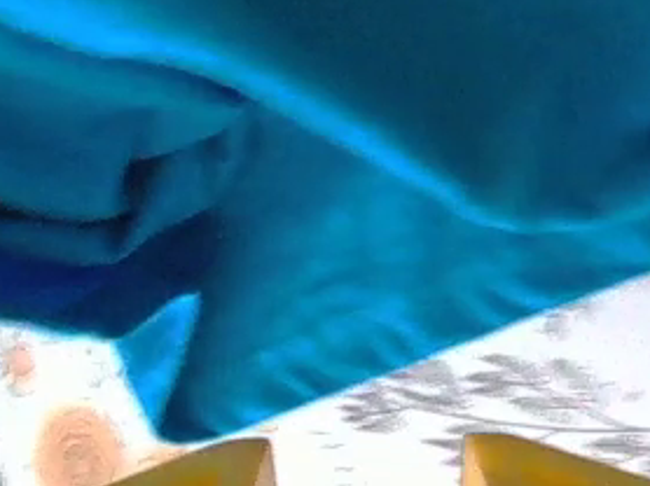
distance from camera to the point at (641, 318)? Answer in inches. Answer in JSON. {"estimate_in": 9.2}
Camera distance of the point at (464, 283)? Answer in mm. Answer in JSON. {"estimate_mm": 251}
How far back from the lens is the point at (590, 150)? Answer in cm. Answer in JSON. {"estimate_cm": 21.2}
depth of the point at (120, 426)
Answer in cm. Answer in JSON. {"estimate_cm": 30.9}
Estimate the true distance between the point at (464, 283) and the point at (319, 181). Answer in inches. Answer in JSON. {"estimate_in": 2.0}
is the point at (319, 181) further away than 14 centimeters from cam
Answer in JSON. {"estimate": true}
